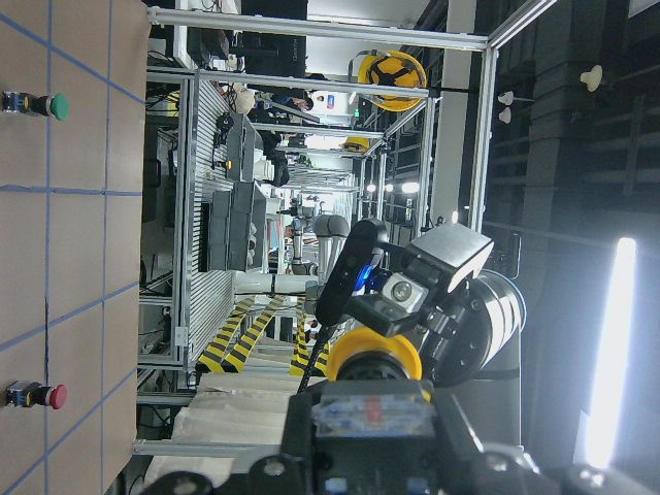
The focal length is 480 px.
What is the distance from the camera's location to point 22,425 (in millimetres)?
781

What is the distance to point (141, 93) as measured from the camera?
123.0 centimetres

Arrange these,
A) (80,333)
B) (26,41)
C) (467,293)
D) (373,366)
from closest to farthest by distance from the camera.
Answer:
(373,366)
(467,293)
(26,41)
(80,333)

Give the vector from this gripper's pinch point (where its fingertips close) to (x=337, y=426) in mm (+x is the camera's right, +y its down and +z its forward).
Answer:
(-11, -8, -26)

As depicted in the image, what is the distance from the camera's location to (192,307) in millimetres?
2028

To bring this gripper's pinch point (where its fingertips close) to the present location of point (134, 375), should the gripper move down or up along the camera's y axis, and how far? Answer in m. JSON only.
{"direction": "down", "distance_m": 0.291}

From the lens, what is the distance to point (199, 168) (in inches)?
79.13

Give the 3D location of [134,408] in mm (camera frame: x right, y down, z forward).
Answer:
(-556, 447, 1340)

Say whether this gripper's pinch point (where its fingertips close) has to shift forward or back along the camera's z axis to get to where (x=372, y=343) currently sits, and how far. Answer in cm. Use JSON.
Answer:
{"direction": "forward", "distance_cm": 3.7}

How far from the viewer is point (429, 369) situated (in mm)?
282

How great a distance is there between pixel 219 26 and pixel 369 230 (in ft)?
3.65

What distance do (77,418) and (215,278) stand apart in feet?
5.06

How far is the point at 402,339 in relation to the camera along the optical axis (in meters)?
0.21

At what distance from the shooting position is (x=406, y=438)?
5.08 inches

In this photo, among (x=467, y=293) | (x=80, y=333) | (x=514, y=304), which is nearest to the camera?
(x=467, y=293)

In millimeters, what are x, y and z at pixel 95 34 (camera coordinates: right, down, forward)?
(-472, -427, 948)

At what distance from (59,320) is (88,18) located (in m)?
0.58

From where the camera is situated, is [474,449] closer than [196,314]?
Yes

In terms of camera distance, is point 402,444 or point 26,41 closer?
point 402,444

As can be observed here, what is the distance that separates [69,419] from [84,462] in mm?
145

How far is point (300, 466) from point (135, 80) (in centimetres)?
126.4

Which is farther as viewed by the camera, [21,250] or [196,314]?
[196,314]

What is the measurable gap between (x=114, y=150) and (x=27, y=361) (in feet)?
1.66

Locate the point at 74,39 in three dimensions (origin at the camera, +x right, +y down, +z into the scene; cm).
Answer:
(-47.1, -38.3, 87.0)

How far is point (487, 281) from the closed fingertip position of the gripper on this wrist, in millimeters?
255

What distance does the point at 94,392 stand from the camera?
1.06 m

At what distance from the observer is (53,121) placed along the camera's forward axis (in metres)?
0.82
